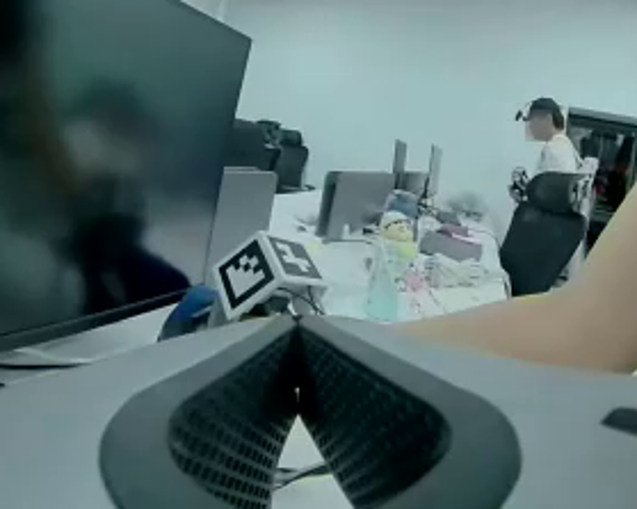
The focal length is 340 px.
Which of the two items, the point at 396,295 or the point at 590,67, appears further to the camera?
the point at 590,67

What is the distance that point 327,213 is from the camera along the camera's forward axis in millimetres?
1121

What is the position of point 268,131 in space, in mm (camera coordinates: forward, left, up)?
(2591, 399, 969)

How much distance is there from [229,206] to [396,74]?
2826mm

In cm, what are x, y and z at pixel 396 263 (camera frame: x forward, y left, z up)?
(67.9, -15.0, -2.0)

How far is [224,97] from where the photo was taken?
37.7cm

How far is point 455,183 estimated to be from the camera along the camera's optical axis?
2.94 metres

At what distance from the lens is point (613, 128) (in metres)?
2.38

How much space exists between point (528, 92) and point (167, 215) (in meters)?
3.18

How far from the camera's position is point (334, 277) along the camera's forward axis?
89.7 cm

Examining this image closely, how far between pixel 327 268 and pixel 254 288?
2.113ft

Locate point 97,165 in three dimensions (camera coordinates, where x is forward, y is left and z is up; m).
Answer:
(0.272, 0.203, 0.072)

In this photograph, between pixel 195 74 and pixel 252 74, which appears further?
pixel 252 74

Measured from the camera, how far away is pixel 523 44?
7.831 feet

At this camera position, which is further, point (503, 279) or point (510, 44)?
point (510, 44)

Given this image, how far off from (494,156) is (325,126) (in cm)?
159.8

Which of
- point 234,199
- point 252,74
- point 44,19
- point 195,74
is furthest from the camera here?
point 252,74

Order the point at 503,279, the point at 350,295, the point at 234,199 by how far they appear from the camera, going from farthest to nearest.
the point at 503,279 > the point at 350,295 > the point at 234,199

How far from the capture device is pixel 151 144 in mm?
316

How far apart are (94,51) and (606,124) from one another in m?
3.54

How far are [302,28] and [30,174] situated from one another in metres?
3.57

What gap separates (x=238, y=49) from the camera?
0.36 meters

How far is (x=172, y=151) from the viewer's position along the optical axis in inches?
13.48
